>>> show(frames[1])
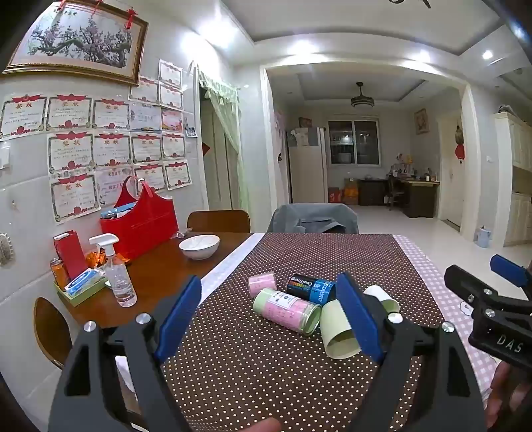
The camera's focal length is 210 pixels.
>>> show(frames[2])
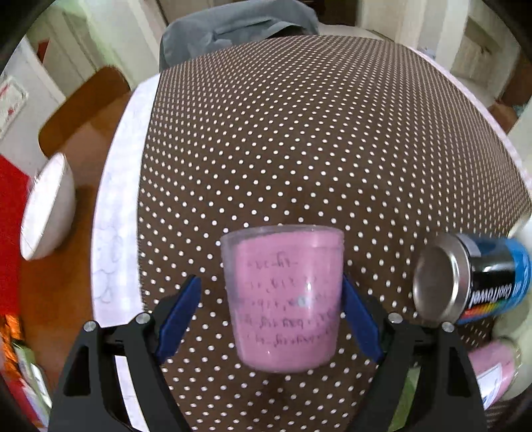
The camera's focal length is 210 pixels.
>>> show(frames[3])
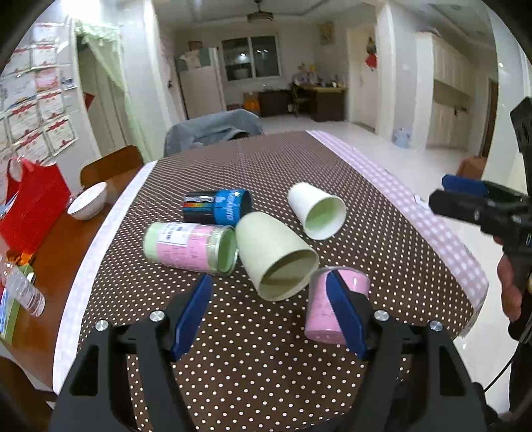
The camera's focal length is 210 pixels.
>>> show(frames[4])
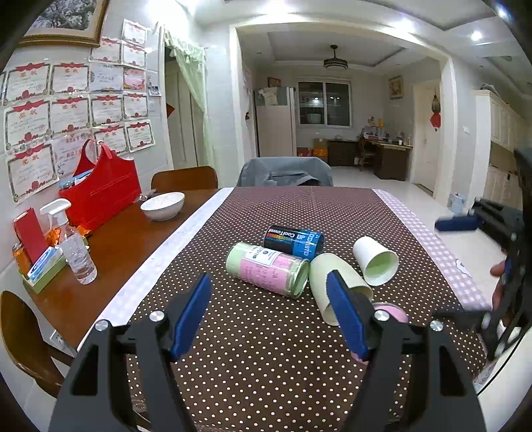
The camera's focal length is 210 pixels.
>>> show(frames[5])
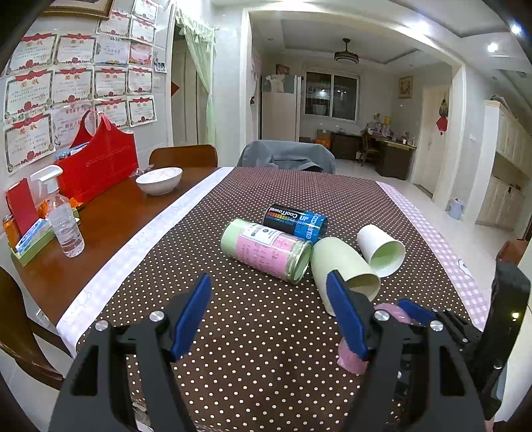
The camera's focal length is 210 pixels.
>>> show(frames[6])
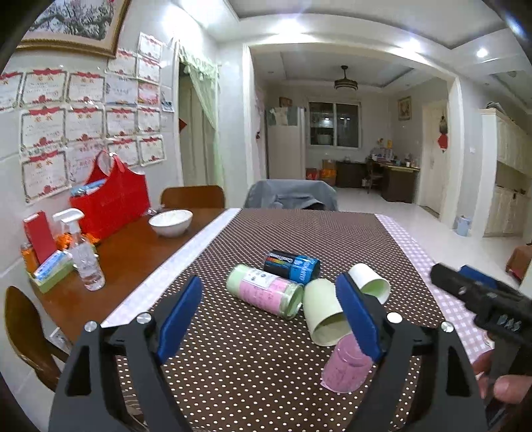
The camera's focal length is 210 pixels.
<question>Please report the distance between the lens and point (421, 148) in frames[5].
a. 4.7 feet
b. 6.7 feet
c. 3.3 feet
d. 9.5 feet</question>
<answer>d</answer>
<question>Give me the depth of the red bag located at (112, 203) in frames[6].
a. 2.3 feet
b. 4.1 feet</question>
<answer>a</answer>
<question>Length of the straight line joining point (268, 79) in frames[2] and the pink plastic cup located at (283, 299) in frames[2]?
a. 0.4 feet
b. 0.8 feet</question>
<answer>b</answer>
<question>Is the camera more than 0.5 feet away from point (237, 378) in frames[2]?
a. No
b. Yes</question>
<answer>a</answer>
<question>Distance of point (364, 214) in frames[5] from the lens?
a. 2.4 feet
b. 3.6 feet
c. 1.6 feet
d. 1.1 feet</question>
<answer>c</answer>
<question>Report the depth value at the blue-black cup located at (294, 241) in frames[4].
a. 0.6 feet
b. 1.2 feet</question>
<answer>b</answer>
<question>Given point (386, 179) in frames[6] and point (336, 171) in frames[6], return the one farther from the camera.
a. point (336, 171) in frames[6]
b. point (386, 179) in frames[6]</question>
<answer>a</answer>
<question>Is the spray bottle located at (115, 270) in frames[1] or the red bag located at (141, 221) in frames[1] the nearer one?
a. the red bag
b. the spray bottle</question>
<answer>b</answer>
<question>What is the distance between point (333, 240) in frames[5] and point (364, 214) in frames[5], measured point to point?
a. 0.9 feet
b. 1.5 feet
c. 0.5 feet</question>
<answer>a</answer>
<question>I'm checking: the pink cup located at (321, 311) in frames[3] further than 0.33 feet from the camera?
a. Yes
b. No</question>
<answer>a</answer>
